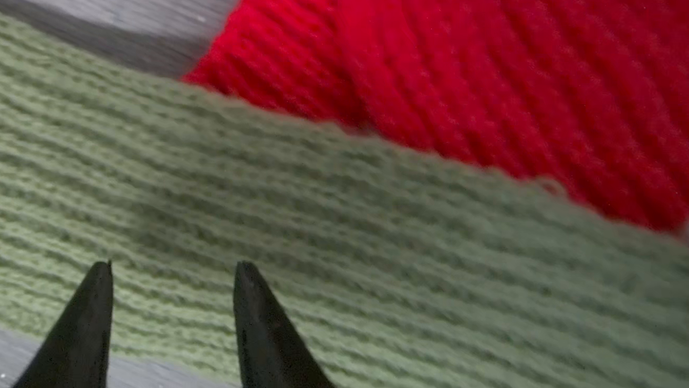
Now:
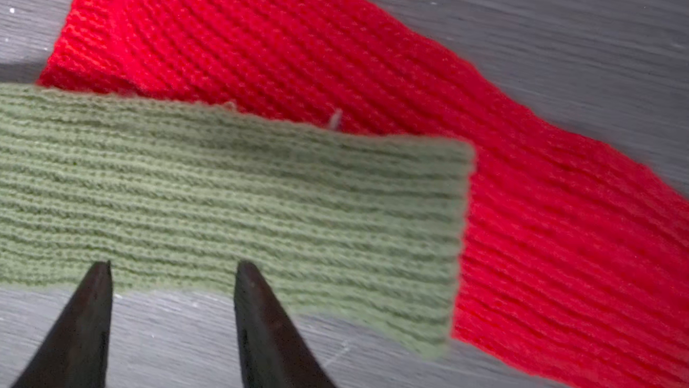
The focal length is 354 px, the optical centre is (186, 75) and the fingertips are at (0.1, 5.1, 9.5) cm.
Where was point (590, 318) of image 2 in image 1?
out of view
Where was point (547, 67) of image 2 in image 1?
out of view
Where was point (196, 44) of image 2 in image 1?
[497, 65]
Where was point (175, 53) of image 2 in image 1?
[461, 75]
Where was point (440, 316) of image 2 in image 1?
out of view
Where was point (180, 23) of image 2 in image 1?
[483, 26]
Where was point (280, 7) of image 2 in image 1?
[647, 25]
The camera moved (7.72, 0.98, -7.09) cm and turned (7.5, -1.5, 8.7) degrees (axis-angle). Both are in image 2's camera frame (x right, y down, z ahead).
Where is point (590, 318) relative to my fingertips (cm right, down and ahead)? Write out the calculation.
Match in image 1: out of view, so can't triangulate
Estimated depth: about 15.5 cm
Right of the camera: about 17.8 cm
Down from the camera: about 9.9 cm
From the fingertips = (right, down, depth) - fingertips = (17.8, 9.9, 15.5) - (0.1, 5.1, 9.5) = (17.7, 4.8, 6.0) cm
Between the fingers? no
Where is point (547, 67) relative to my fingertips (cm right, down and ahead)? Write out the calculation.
Match in image 1: out of view, so can't triangulate
Estimated depth: about 15.9 cm
Right of the camera = (x - centre x) * depth / focal length = (547 - 186) * 15.9 / 354 = 16.2 cm
Down from the camera = (y - centre y) * depth / focal length = (67 - 75) * 15.9 / 354 = -0.4 cm
From the fingertips = (right, down, depth) - fingertips = (16.2, -0.4, 15.9) - (0.1, 5.1, 9.5) = (16.1, -5.5, 6.4) cm
Between the fingers? no
